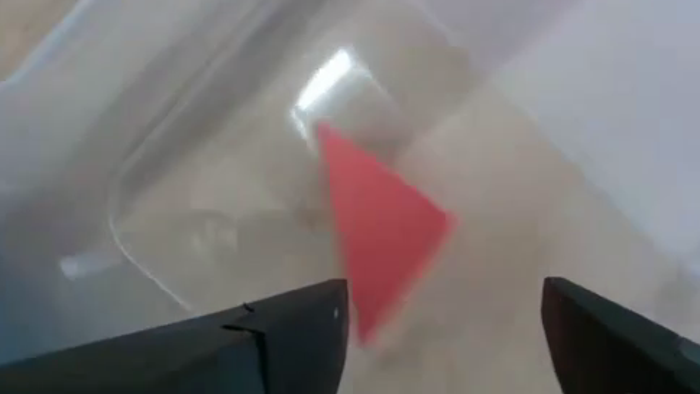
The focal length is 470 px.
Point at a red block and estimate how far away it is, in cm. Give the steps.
Position in the image: (391, 223)
Edges: (337, 234), (445, 213)
Size in pixels = √((445 - 337)² + (234 - 213)²) = 110 px
Real size ≈ 3.5 cm
Distance = focal length × real size / size in pixels = 470 × 3.5 / 110 = 15.0 cm
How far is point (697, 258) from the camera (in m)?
0.156
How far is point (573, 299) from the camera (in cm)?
9.1
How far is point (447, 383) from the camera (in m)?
0.154
